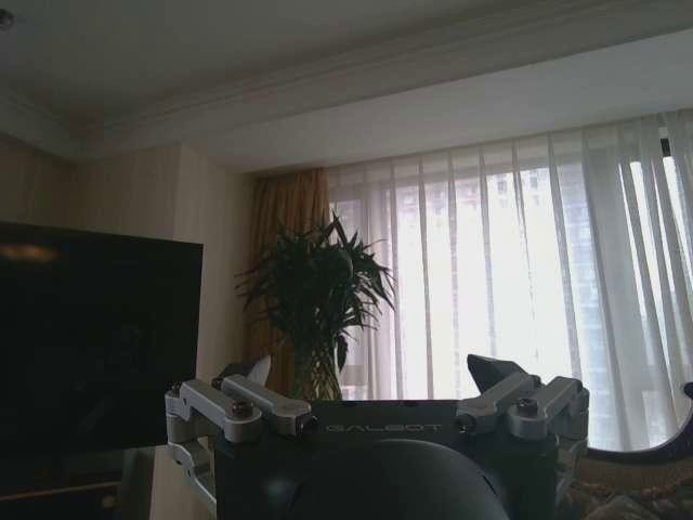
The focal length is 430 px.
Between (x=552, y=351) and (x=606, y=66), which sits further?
(x=552, y=351)

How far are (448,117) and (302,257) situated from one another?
40.83 inches

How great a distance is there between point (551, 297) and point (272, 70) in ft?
6.212

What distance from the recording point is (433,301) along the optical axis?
8.389ft

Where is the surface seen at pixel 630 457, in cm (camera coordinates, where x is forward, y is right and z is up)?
(156.9, 104.3, -71.3)

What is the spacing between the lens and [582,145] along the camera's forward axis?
243.8 cm

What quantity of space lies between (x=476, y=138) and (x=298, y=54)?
1087 mm

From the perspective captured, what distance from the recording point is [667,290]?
216.9cm

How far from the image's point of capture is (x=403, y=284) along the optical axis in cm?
264.5

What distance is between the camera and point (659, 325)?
7.052ft

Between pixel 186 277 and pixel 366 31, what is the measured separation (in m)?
1.393

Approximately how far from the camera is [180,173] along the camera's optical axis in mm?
2302

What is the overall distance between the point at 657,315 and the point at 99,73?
3.065 meters

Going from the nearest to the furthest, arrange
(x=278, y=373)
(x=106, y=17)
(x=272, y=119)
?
(x=106, y=17) → (x=272, y=119) → (x=278, y=373)

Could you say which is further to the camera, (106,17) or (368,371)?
(368,371)

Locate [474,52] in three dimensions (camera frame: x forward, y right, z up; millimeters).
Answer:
(1787, 529, 897)

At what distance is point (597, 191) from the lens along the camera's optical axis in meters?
2.371

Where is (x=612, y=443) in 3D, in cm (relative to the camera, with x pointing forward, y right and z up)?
(209.7, 130.3, -88.3)

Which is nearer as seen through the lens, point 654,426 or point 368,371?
point 654,426

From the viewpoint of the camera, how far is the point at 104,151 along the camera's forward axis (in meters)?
2.493

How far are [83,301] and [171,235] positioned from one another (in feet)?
1.851

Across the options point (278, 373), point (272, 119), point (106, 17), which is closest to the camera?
point (106, 17)

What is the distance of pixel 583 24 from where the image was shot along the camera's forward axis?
1648 mm
